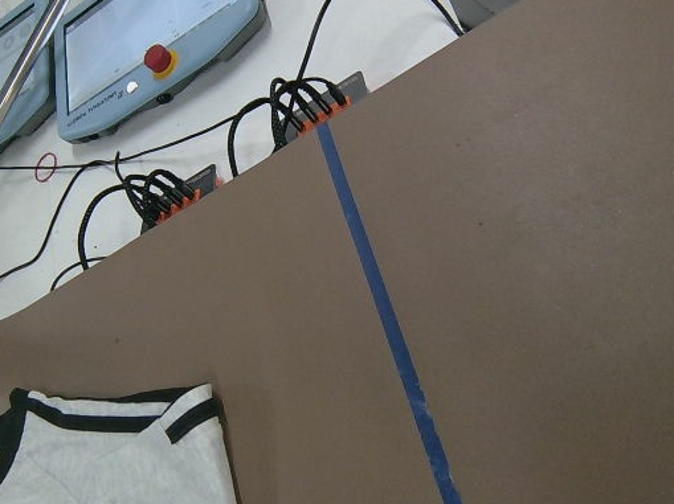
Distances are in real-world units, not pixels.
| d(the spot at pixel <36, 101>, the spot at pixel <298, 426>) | 25 inches. |
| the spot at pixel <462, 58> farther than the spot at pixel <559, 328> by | 4 inches. |
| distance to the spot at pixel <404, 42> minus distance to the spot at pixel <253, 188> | 5 inches. |
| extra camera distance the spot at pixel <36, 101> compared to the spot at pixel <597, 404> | 20 inches. |
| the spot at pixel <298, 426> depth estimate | 15 inches. |
